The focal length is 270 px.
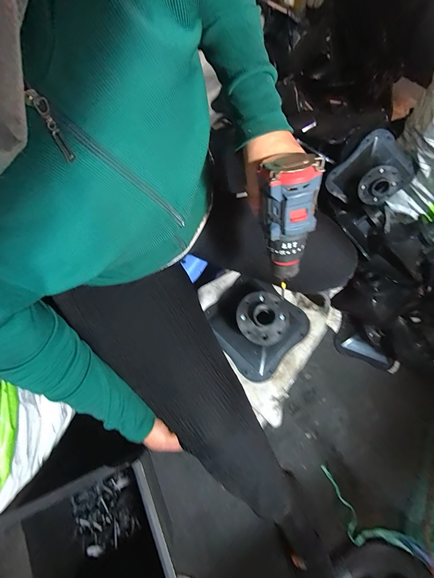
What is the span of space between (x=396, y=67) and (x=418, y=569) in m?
1.65

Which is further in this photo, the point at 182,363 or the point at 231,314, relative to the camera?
the point at 231,314

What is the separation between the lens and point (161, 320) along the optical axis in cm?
43.5

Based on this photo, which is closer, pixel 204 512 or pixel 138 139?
pixel 138 139

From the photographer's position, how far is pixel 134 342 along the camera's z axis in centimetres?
41.7

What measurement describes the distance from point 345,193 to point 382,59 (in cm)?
65.4

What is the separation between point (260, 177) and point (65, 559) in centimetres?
83.4

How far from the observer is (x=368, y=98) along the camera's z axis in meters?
1.05

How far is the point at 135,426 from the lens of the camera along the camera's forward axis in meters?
0.47

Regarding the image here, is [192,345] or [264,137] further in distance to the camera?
[192,345]

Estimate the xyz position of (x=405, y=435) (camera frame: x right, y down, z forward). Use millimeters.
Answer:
(534, 415, 755)

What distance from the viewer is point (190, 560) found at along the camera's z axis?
638 mm

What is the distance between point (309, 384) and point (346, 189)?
1.929 ft

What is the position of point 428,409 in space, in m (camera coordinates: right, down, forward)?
(0.605, 0.345, 0.761)

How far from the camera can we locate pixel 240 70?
0.986ft

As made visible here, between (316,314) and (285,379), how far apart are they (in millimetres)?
155

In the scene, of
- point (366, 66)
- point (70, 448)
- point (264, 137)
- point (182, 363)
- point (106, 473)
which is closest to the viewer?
point (264, 137)

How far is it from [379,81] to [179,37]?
1184 millimetres

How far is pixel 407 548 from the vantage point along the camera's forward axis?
69.0cm

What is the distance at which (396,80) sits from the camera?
1078mm

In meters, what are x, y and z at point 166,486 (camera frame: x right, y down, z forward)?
(-0.128, 0.497, 0.669)

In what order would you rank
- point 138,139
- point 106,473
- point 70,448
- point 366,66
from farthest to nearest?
1. point 366,66
2. point 70,448
3. point 106,473
4. point 138,139

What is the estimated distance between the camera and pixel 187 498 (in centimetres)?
67.5
